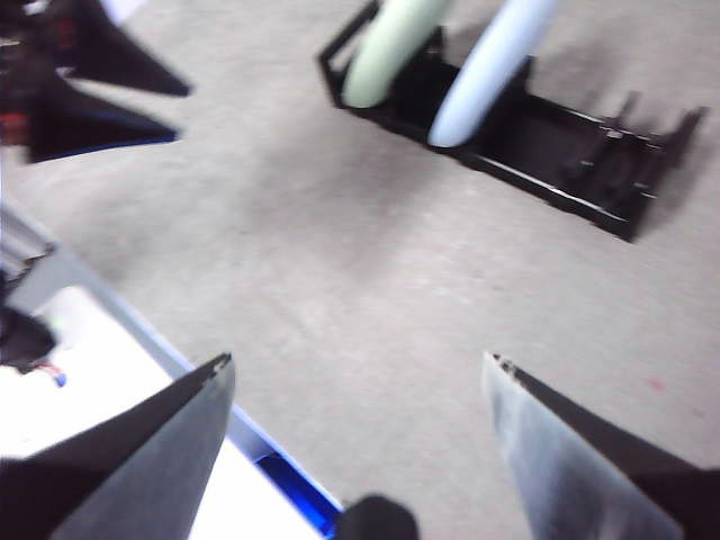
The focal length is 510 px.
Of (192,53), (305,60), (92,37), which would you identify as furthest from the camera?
(192,53)

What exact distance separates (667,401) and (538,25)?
13.00 inches

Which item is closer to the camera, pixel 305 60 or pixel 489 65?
pixel 489 65

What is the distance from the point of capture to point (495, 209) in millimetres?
551

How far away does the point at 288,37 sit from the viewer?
29.58 inches

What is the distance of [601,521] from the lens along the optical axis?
3.30 inches

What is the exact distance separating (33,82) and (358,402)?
13.98 inches

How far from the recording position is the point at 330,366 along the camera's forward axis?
507 millimetres

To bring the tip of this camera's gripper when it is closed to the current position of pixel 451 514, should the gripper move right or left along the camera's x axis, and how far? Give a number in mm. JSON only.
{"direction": "right", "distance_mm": 69}

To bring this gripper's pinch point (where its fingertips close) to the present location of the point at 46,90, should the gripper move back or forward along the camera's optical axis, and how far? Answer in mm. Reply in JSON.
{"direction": "forward", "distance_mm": 143}

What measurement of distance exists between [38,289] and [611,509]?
700 mm

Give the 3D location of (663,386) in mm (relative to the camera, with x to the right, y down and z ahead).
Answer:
(253, 102, 439)

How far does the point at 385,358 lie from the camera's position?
1.639 ft

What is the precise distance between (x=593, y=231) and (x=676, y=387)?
16.6cm

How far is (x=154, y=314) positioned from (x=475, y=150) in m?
0.402

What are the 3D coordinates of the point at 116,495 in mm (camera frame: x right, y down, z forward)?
(-38, 34, 77)

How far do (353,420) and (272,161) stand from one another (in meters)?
0.343

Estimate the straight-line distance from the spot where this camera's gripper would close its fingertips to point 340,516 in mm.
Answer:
42

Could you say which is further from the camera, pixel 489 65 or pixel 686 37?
pixel 686 37

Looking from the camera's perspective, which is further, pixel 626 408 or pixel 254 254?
pixel 254 254

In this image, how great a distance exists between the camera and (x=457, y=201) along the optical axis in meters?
0.565

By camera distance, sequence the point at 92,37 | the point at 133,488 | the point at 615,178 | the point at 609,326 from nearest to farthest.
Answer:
the point at 133,488 < the point at 92,37 < the point at 609,326 < the point at 615,178

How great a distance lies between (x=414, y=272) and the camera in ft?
1.756

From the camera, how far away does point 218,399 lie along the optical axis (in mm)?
114

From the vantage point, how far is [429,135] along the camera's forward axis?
23.16 inches

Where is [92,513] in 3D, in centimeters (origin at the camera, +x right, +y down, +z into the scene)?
(-3.9, 3.4, 7.1)

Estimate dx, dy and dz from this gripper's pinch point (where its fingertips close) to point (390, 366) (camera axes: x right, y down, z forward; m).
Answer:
(0.022, 0.070, 0.361)
